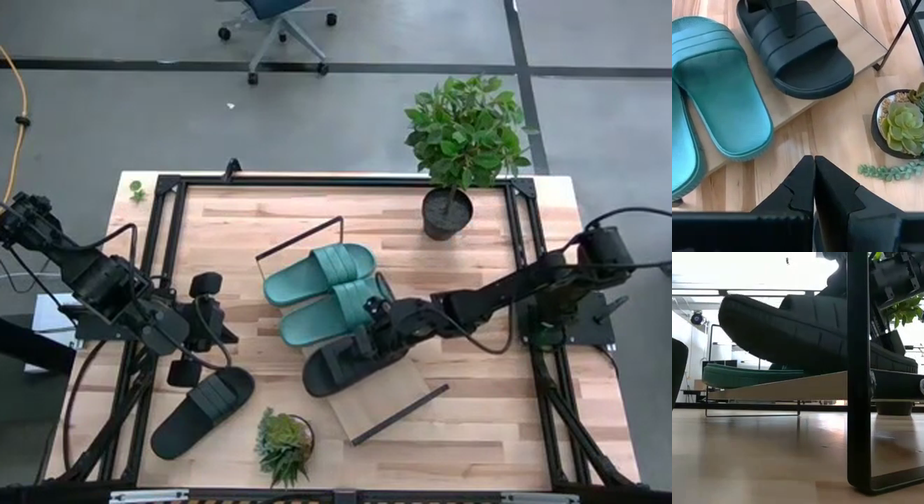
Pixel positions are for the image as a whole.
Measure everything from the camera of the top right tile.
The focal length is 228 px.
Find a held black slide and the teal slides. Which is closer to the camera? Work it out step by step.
Held black slide: pixel (798, 49), depth ≈ 26.4 cm
Teal slides: pixel (676, 105), depth ≈ 29.6 cm
Compare the depths: 26.4 < 29.6
Closer: held black slide
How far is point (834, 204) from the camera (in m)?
0.07
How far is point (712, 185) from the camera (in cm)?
33.9
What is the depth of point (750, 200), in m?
0.33
